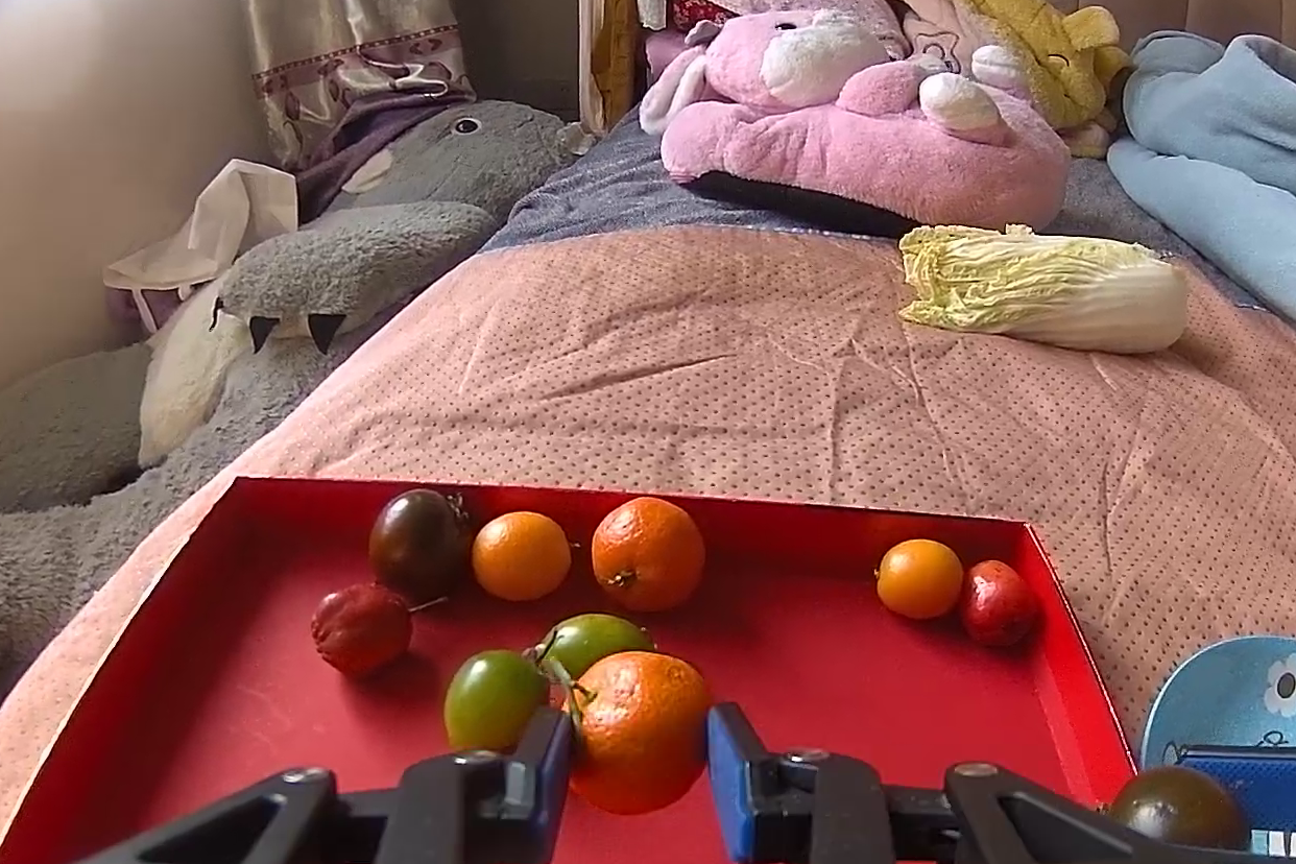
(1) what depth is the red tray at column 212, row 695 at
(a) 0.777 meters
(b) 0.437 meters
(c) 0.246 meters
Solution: (c) 0.246 meters
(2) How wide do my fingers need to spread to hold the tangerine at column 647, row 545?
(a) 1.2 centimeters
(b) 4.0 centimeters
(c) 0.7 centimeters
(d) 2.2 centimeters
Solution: (b) 4.0 centimeters
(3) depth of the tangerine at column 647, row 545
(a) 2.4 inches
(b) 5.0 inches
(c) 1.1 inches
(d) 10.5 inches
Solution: (d) 10.5 inches
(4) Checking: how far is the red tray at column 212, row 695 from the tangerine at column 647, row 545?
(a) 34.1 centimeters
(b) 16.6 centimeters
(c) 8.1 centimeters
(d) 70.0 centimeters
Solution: (b) 16.6 centimeters
